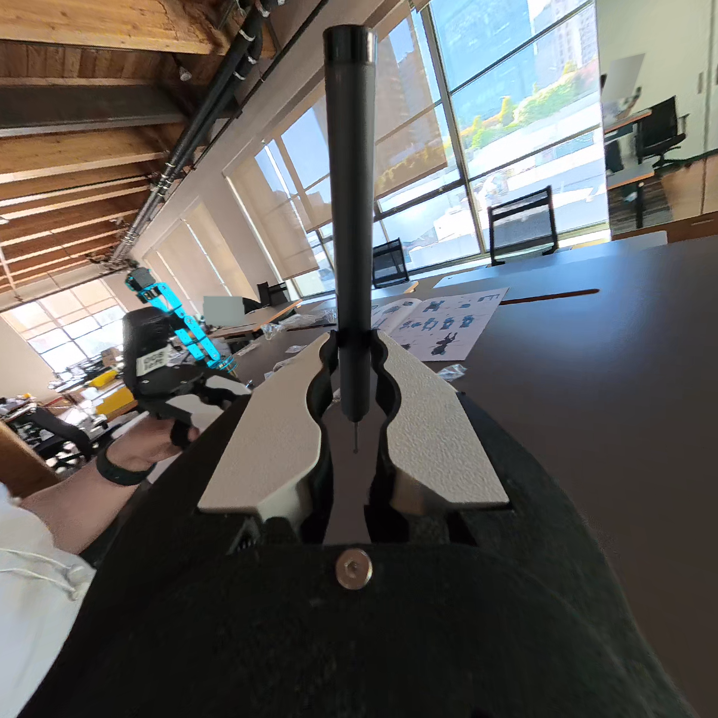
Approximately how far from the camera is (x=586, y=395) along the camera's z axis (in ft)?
1.023

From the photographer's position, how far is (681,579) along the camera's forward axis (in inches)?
6.77

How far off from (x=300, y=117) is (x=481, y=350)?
4.709 m

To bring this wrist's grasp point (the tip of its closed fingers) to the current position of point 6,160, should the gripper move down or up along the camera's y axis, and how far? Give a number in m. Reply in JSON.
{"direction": "up", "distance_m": 2.115}

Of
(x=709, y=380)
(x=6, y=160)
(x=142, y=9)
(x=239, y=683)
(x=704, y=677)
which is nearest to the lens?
(x=239, y=683)

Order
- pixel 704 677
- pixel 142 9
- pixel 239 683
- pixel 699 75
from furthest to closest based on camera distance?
pixel 142 9 → pixel 699 75 → pixel 704 677 → pixel 239 683

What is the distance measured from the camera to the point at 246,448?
3.01 inches

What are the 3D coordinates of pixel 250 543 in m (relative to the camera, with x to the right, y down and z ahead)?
(-0.022, 0.038, 0.062)

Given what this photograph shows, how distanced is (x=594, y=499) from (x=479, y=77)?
3811mm

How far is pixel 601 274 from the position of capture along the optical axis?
52.6 centimetres

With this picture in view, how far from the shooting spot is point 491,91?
9.102ft

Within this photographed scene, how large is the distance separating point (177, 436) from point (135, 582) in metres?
0.330

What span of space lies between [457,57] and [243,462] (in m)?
3.995

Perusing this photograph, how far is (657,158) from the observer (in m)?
2.003

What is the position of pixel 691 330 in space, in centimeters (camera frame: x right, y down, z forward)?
(36.7, -3.1, 33.3)

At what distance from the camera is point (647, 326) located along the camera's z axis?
366 millimetres

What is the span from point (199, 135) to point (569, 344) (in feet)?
16.932

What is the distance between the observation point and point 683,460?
8.80 inches

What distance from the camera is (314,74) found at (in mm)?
3292

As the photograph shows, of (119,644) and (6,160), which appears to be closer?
(119,644)

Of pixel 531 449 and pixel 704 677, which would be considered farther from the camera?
pixel 531 449

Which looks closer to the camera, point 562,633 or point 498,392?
point 562,633

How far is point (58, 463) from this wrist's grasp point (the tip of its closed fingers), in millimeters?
5151

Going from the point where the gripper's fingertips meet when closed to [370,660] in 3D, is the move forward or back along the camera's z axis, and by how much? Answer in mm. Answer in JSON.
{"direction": "back", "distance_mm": 112}

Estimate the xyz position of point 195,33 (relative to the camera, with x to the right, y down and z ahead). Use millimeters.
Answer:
(-1455, -2905, 2685)

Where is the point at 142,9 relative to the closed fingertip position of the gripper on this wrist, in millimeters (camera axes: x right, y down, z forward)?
(-1719, -2758, 2238)

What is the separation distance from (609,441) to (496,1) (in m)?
3.801
